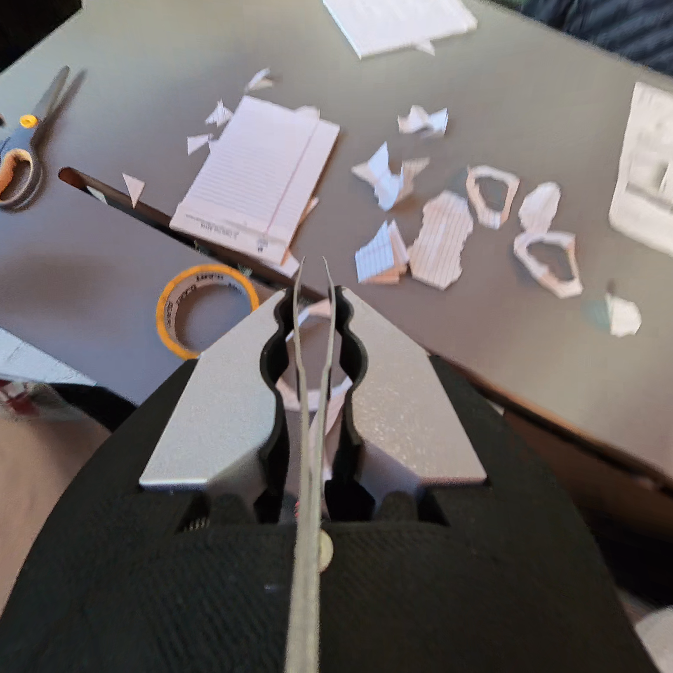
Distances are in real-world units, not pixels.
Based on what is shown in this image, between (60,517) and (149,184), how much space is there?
1.295ft

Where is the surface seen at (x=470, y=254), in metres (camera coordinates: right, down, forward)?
(0.153, -0.097, 0.386)

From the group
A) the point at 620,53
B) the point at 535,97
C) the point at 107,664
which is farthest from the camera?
the point at 620,53

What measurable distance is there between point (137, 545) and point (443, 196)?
1.421 ft

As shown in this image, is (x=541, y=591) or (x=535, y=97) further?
(x=535, y=97)

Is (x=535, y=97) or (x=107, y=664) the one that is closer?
(x=107, y=664)

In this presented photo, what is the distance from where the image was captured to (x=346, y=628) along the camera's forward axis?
0.148 ft

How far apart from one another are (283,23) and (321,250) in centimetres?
37.0

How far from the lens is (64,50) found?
388 millimetres

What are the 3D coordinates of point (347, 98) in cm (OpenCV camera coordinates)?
(1.5, -31.9, 42.6)

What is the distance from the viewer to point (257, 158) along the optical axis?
1.228ft

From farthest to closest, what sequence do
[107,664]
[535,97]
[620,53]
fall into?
1. [620,53]
2. [535,97]
3. [107,664]

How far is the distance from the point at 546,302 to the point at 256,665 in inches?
16.74

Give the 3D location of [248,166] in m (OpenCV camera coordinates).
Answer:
(-0.102, -0.199, 0.370)

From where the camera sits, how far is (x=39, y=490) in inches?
9.64

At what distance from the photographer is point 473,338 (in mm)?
358

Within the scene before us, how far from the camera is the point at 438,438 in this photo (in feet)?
0.24

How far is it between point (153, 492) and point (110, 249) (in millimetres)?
355

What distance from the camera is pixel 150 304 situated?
1.051 ft

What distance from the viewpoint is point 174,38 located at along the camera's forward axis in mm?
415

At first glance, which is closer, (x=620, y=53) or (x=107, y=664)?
(x=107, y=664)

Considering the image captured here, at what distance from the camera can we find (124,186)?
0.35 meters

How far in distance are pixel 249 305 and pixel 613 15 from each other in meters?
0.97
